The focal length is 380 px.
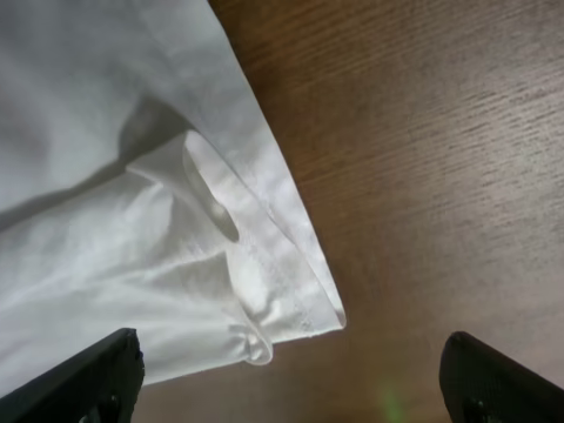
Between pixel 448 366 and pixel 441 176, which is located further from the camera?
pixel 441 176

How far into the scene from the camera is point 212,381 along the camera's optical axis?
22.7cm

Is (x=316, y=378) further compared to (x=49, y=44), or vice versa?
(x=316, y=378)

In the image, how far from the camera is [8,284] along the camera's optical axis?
183mm

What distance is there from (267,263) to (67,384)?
111 millimetres

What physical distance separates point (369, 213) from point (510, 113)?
0.204 ft

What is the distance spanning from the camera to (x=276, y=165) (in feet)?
0.473

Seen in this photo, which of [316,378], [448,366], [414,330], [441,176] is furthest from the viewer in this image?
[316,378]

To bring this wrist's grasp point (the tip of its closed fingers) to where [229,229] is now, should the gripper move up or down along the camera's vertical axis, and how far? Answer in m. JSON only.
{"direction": "up", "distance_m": 0.027}

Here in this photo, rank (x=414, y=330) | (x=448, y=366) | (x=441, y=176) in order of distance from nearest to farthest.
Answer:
1. (x=448, y=366)
2. (x=441, y=176)
3. (x=414, y=330)

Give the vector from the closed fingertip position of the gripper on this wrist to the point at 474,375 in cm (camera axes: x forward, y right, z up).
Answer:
(-1.6, 3.8, 0.0)

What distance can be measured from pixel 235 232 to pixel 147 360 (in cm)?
10.7

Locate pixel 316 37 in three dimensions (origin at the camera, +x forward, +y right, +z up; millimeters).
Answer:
(118, 11, 55)

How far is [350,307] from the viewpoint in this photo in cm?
18.9

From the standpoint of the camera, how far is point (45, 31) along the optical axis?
11.9 centimetres

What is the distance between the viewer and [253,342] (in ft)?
0.675

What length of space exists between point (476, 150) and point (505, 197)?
0.090ft

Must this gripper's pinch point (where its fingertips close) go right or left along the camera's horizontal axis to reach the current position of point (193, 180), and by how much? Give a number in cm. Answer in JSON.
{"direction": "left", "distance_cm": 3.6}

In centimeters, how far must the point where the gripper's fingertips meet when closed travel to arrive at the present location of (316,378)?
14.6

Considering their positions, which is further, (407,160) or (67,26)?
(407,160)

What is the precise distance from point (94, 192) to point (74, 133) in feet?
0.081

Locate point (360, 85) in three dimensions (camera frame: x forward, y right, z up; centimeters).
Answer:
(12.7, 2.6, 4.2)

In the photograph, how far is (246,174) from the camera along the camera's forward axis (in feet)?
0.481

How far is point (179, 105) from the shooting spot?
13.2 centimetres

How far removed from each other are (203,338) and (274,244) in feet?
0.248

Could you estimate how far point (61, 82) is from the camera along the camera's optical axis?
12.8 centimetres

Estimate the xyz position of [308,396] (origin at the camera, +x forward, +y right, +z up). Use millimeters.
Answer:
(236, 17, -115)
